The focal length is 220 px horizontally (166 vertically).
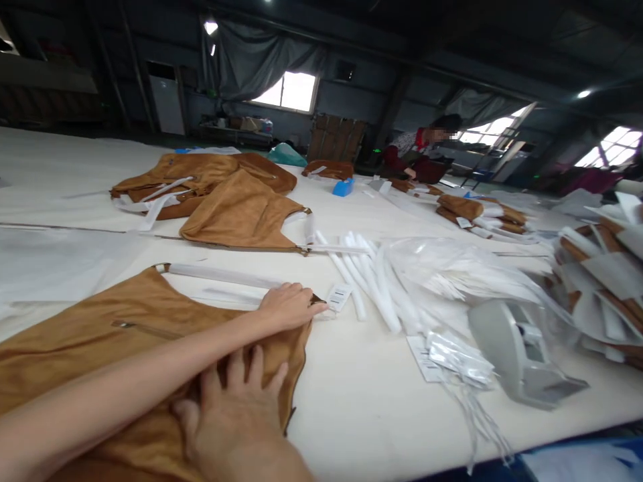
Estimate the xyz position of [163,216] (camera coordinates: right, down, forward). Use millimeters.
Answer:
(-495, -104, 666)

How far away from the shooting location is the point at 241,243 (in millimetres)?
569

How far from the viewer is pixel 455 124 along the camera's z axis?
1484 millimetres

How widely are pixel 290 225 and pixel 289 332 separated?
501 millimetres

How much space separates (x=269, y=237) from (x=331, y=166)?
1270mm

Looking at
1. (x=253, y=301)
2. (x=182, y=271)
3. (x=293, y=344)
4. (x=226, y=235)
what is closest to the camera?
(x=293, y=344)

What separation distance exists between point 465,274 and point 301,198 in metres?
0.791

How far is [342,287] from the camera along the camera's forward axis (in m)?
0.528

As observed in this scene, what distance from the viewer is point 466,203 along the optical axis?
110.3 cm

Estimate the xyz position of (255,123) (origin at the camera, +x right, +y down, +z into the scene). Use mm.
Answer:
(-1577, -3705, 4986)

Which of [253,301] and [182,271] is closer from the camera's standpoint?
[253,301]

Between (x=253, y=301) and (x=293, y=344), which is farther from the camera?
(x=253, y=301)

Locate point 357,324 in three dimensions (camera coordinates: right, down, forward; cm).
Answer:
(7.4, 22.8, 45.1)

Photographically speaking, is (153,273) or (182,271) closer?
(153,273)

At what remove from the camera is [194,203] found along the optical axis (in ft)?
2.235

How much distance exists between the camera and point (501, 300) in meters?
0.472

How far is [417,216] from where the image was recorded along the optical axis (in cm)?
104.9

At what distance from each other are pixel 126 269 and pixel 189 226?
7.05 inches

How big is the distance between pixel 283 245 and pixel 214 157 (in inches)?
23.19

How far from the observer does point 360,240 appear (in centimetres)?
69.4

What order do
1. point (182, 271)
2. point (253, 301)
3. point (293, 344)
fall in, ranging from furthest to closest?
1. point (182, 271)
2. point (253, 301)
3. point (293, 344)

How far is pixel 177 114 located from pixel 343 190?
568.3cm

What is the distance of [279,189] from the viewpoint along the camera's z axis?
1017 mm
